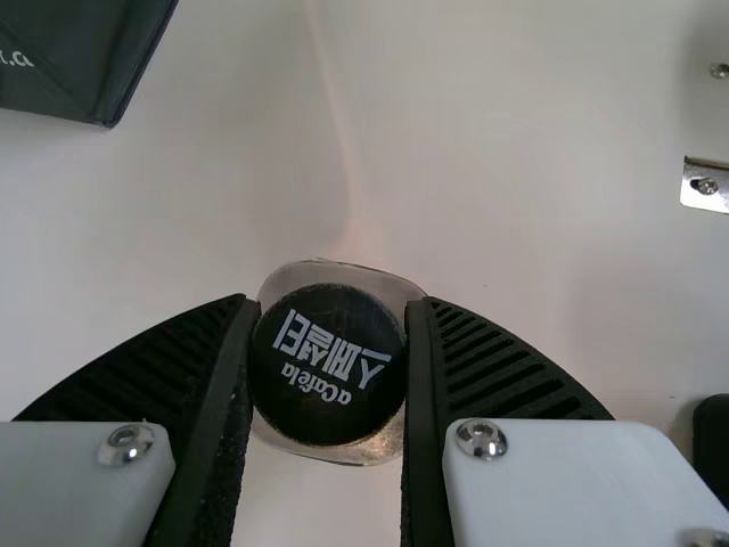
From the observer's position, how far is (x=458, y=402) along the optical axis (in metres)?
0.08

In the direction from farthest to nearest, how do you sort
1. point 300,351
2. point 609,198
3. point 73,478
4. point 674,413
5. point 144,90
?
point 144,90 → point 609,198 → point 674,413 → point 300,351 → point 73,478

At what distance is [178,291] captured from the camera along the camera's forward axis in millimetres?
306

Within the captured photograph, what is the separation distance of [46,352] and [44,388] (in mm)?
24

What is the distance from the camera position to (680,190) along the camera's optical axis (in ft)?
1.00

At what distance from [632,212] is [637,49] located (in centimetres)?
13.9

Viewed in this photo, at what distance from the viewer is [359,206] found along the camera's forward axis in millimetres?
316

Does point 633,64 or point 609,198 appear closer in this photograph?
point 609,198

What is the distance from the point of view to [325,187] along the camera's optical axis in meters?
0.32

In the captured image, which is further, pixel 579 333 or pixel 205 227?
pixel 205 227

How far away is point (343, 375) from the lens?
0.10 m

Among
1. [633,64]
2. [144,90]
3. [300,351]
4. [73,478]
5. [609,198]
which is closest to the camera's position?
[73,478]

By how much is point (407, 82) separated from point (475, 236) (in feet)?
0.45

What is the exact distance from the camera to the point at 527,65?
34.2 cm

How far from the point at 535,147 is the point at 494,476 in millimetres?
302

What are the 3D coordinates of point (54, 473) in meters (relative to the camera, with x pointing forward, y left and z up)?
(0.062, 0.043, -0.029)

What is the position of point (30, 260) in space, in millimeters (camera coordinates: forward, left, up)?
(320, 243, 4)

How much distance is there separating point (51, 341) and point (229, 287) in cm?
12.7

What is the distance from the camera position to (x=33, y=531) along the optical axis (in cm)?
5.5

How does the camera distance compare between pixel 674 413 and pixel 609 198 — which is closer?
pixel 674 413

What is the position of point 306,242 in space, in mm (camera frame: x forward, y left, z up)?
(311, 40, 17)

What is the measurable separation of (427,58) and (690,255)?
23.6 cm

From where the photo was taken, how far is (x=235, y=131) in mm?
341
